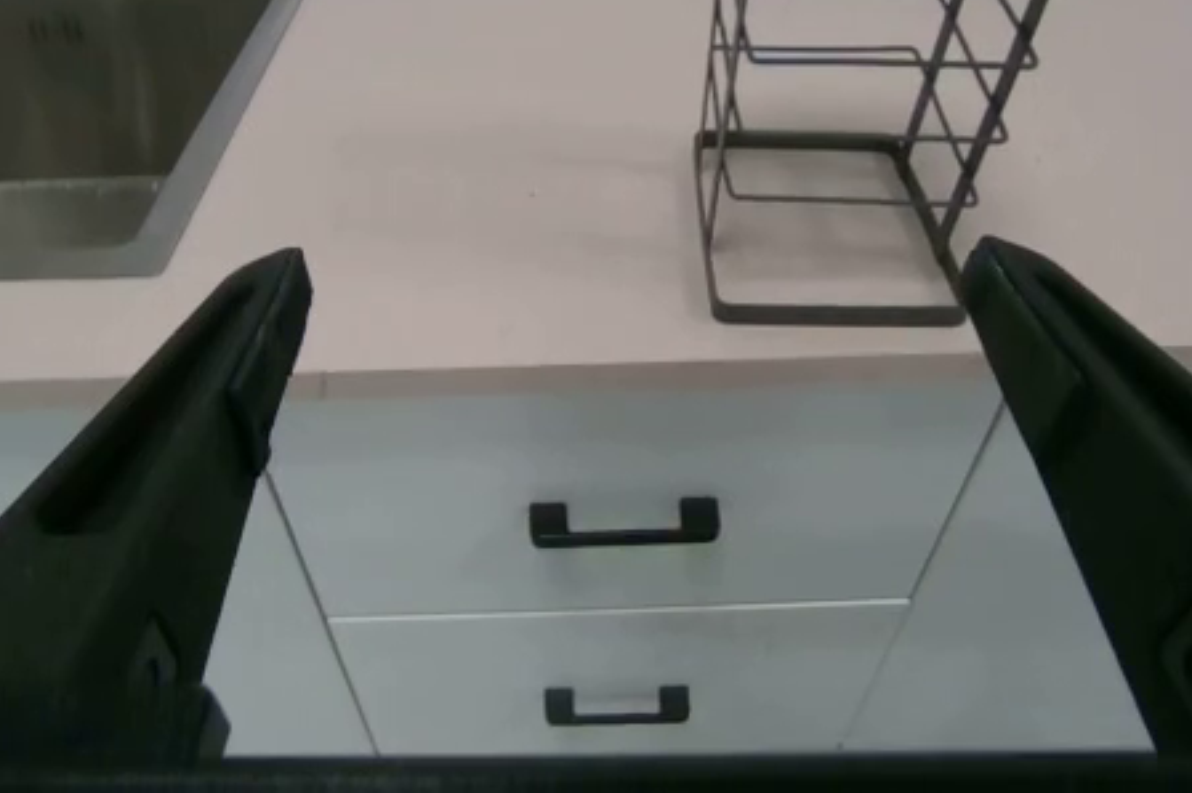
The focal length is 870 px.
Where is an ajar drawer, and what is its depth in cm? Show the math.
Location: (717, 677)
Edge pixels: (357, 691), (870, 676)
Size in pixels = √((870 − 357)² + (691 − 676)²) = 513 px
Physical size ≈ 36.4 cm
Distance = focal length × physical size ÷ size in pixels = 870 × 36.4 ÷ 513 = 61.7 cm
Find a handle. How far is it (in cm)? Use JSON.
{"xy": [698, 509], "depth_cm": 46.4}
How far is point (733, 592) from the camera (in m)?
0.53
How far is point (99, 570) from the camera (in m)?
0.07
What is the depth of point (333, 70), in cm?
57.2
